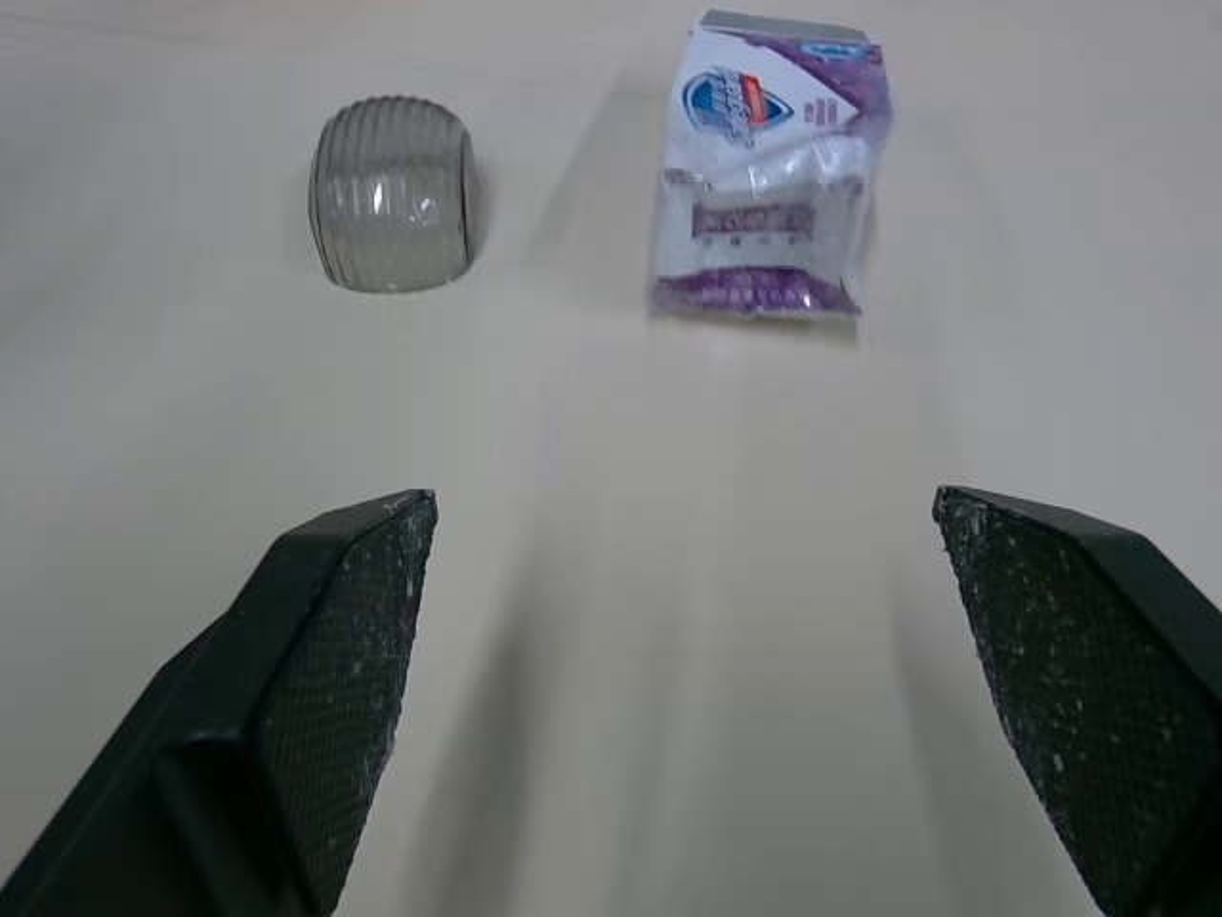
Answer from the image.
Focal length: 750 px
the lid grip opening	4.5cm
